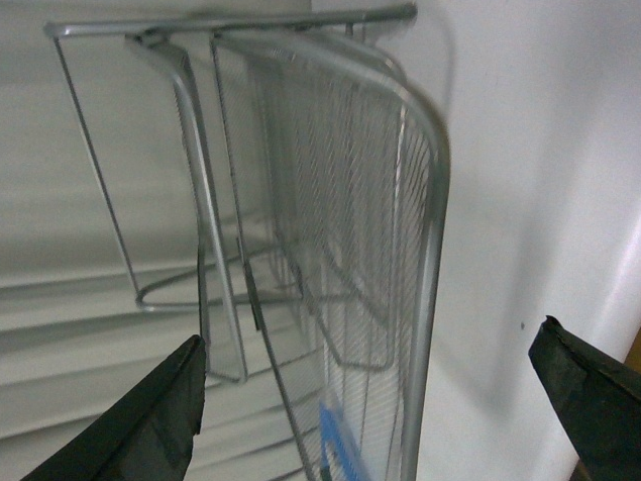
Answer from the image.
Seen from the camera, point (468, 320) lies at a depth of 29 cm.
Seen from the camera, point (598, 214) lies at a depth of 18 cm.
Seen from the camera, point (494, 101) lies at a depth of 23 cm.
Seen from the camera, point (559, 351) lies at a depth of 9 cm.
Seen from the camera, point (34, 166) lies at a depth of 48 cm.
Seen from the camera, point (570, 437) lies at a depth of 9 cm.
